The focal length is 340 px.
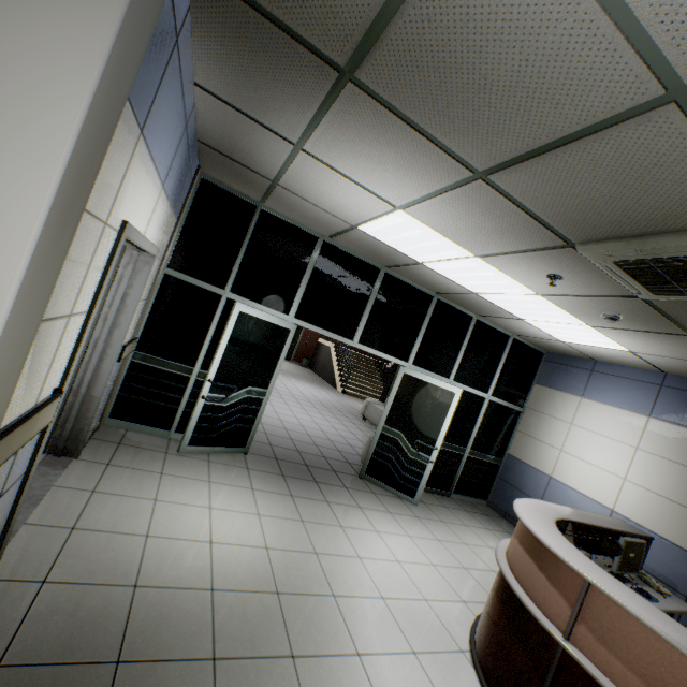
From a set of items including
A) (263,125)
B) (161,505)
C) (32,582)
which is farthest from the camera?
(161,505)

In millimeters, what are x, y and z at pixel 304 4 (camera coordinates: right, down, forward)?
(-170, -1472, 1493)

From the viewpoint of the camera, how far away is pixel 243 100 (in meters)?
2.37

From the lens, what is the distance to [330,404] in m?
11.0

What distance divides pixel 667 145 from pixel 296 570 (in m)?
3.67

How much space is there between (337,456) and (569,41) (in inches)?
237

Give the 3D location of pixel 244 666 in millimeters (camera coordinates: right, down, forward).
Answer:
(-584, 1896, 2020)

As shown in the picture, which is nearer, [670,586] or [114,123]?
[114,123]

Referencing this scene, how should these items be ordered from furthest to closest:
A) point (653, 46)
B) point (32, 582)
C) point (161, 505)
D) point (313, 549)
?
point (313, 549)
point (161, 505)
point (32, 582)
point (653, 46)

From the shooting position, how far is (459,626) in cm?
307

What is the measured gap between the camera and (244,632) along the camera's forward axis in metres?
2.22

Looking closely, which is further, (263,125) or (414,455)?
(414,455)

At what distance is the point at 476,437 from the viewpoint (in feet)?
21.4

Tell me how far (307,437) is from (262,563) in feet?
12.5

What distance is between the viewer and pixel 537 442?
21.1 feet

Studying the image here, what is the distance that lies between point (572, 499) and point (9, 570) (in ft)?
22.4

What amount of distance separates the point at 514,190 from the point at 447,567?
3981mm

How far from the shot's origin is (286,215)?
4.59 meters

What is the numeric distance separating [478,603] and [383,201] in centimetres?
408

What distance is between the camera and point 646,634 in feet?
6.02

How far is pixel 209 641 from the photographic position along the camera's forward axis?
2.09 m

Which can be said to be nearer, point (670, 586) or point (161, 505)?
point (161, 505)

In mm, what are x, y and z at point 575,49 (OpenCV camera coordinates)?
(850, -1074, 1257)
